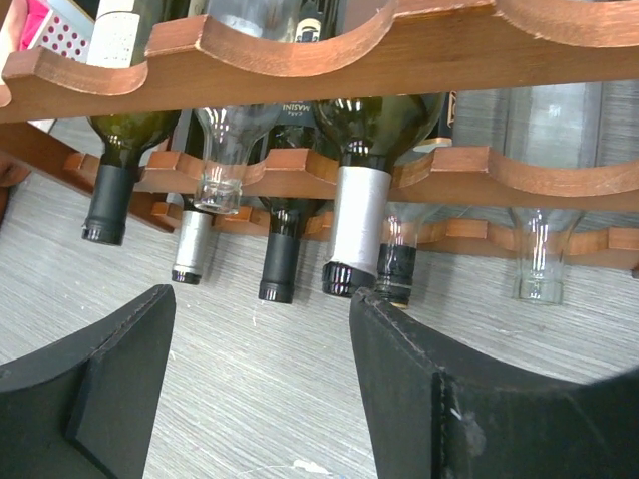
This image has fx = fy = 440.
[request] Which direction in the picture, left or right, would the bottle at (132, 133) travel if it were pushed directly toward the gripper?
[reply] right
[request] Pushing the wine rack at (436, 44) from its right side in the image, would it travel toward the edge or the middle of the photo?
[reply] the middle
